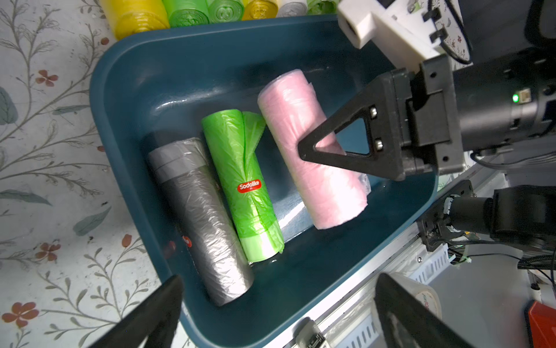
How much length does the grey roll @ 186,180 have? 14.4 centimetres.
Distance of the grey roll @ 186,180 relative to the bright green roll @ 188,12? 15.5 centimetres.
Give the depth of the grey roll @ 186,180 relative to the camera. 17.1 centimetres.
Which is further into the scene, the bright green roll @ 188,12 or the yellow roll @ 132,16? The bright green roll.
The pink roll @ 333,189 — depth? 16.3 centimetres.
